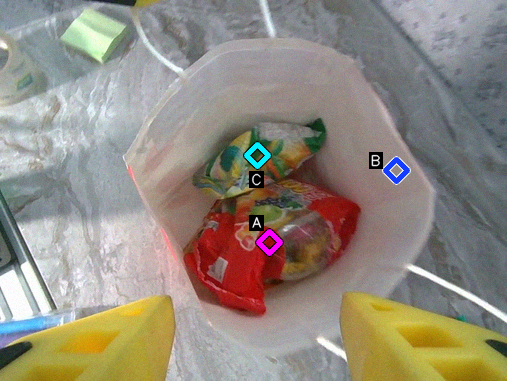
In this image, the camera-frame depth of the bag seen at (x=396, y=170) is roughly 0.230 m.
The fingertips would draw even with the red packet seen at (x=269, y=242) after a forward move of 0.151 m.
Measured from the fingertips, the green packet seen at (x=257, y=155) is 0.247 m away.
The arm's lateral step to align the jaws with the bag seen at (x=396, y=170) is 0.106 m right.
